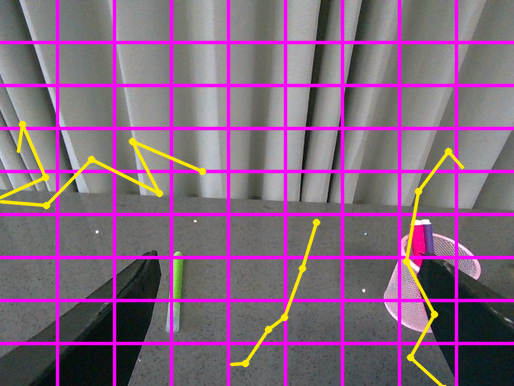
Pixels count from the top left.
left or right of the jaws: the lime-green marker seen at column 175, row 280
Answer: Left.
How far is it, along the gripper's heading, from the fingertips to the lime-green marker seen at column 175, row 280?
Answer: 0.253 m.
